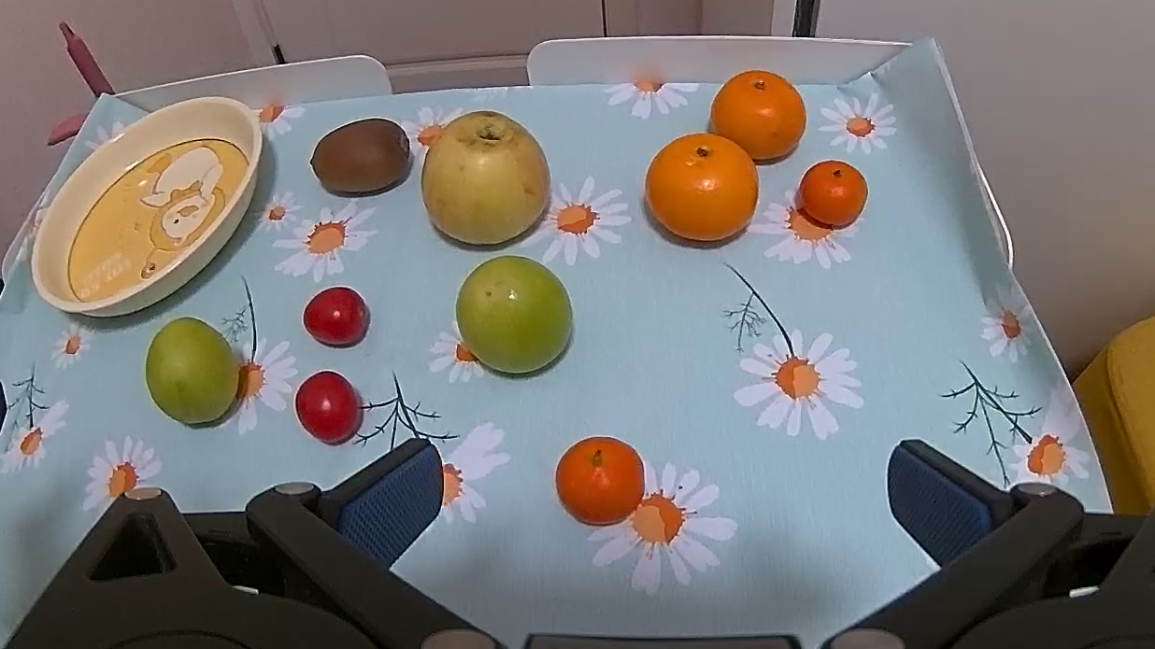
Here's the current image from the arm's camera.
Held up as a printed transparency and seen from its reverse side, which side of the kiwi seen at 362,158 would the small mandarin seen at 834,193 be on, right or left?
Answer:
Left
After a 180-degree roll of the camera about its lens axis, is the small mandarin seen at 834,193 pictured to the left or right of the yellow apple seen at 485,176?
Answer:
Left
